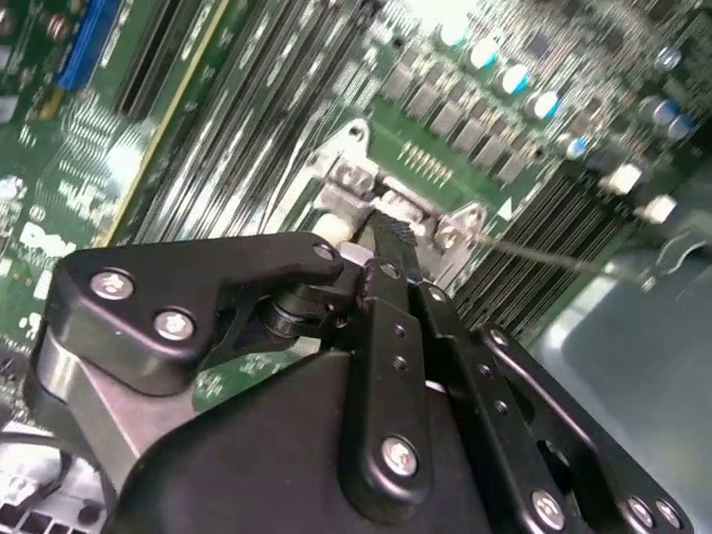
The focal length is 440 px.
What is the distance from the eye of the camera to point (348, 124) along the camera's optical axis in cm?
15.6

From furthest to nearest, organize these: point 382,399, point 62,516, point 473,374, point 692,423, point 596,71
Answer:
point 62,516, point 596,71, point 692,423, point 473,374, point 382,399

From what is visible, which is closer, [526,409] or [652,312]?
[526,409]

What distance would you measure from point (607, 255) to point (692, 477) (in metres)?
0.089

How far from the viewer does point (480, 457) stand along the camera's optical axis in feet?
0.256

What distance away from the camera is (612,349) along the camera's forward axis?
0.171 metres

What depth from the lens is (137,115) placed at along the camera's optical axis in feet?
0.471

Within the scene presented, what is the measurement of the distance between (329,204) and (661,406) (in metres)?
0.132

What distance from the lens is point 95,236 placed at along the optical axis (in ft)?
0.550

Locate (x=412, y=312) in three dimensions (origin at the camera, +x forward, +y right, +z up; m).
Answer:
(0.126, 0.017, -0.014)

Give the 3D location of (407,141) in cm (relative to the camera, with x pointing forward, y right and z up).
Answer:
(16.1, 1.9, 4.5)

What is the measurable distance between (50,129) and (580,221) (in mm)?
200

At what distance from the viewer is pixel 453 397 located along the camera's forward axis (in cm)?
9.4

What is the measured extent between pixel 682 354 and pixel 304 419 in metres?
0.141

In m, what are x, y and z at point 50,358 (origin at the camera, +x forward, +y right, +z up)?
(0.071, -0.050, -0.016)

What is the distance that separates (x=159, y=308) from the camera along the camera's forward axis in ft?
0.234

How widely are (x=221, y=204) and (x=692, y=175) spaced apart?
0.185 m

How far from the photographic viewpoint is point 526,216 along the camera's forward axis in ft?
0.577

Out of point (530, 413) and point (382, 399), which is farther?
point (530, 413)

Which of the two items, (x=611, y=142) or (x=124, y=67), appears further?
(x=611, y=142)

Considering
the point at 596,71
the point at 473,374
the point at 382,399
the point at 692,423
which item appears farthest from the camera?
the point at 596,71

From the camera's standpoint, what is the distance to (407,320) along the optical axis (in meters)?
0.101

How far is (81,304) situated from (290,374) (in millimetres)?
35
